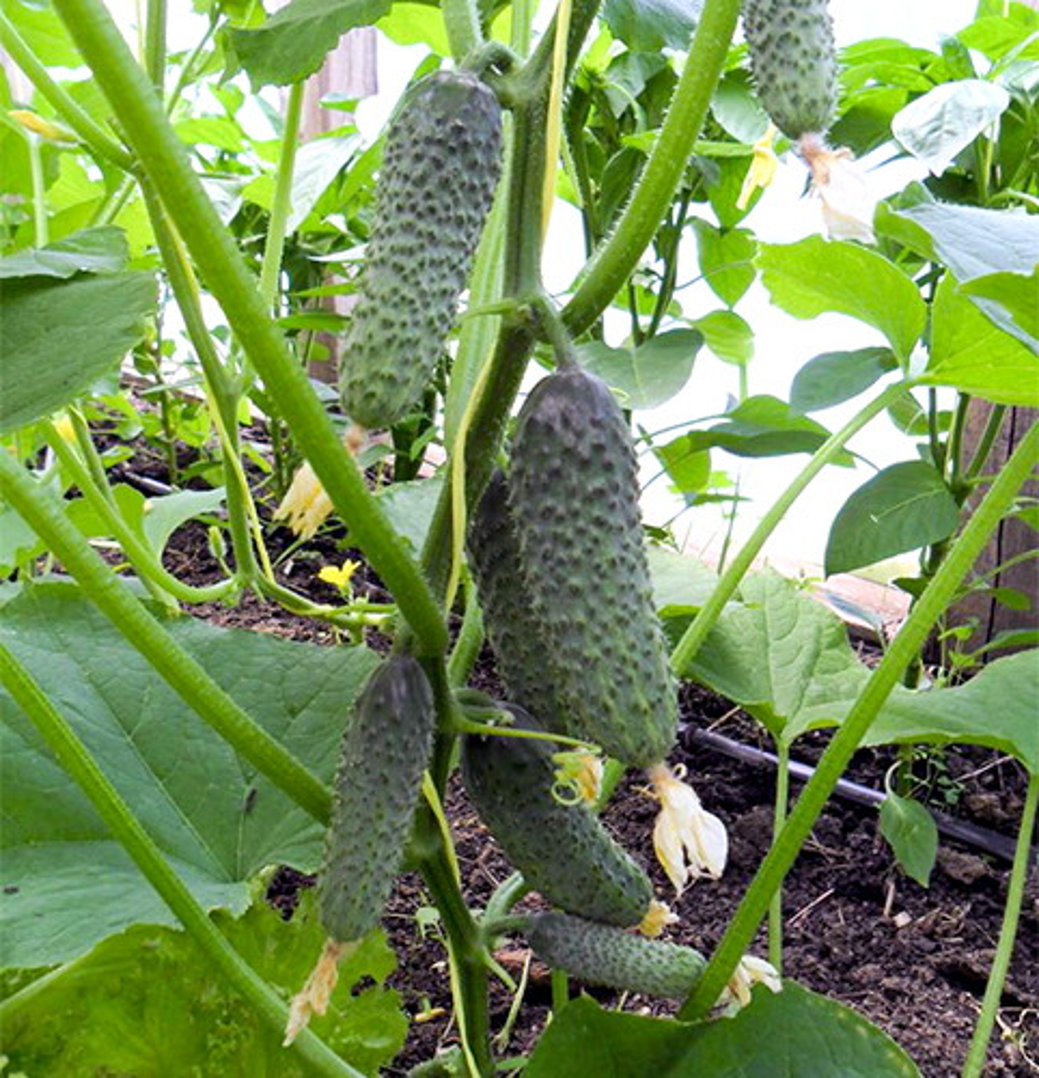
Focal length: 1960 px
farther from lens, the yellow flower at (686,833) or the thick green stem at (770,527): thick green stem
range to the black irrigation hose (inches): 38.7
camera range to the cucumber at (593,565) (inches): 19.5
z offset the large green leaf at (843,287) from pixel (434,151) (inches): 7.7
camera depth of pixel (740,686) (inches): 29.7
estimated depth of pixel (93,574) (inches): 21.1
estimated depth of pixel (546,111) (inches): 20.8
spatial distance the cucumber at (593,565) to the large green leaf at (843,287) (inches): 9.5
